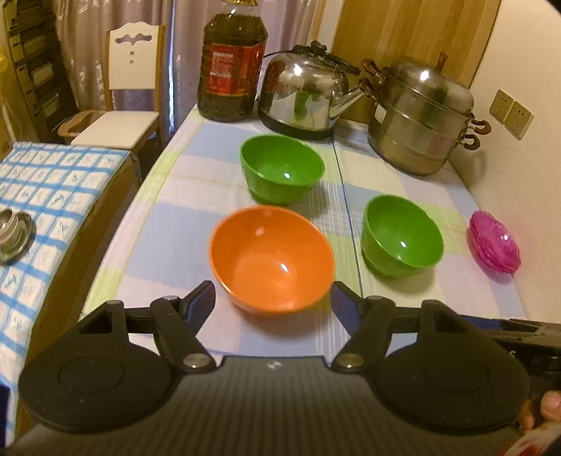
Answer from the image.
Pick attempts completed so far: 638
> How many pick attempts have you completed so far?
638 pick attempts
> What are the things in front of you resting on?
A pale tabletop
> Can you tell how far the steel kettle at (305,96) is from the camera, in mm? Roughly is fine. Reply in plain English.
Looking through the camera, the steel kettle at (305,96) is about 568 millimetres away.
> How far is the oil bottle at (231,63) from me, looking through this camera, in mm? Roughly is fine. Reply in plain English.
From the viewpoint of this photo, the oil bottle at (231,63) is 510 millimetres away.
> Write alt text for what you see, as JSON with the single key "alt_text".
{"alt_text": "Colourful bowls on a pale tabletop, with a kettle and a metal pot behind them and a dark gripper in the foreground"}
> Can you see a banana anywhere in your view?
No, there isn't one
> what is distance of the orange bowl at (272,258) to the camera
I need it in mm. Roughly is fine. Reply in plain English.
Relative to the camera, the orange bowl at (272,258) sits at a depth of 366 millimetres.
